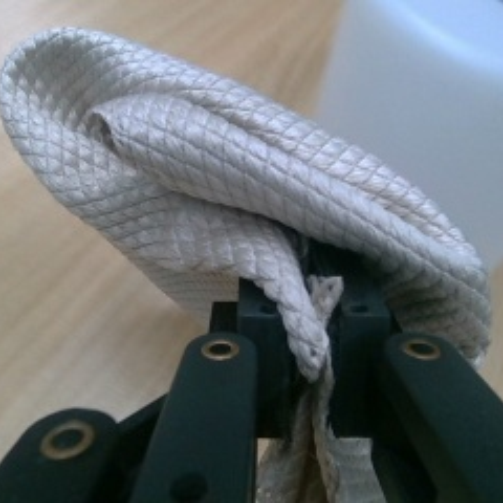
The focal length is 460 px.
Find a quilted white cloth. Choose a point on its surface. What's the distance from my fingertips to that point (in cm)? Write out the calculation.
Where the fingertips would meet: pixel (288, 277), depth ≈ 11.2 cm
Quilted white cloth: pixel (200, 172), depth ≈ 8.5 cm
Ahead = object depth − fingertip depth = 8.5 − 11.2 = -2.7 cm
Right of the fingertips ≈ -1.9 cm
Down from the fingertips ≈ -2.1 cm
Distance = √(ahead² + right² + down²) = √((-2.7)² + (-1.9)² + (-2.1)²) = 3.9 cm
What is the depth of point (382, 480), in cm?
7.3
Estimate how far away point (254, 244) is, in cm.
9.0
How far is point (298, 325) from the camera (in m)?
0.081
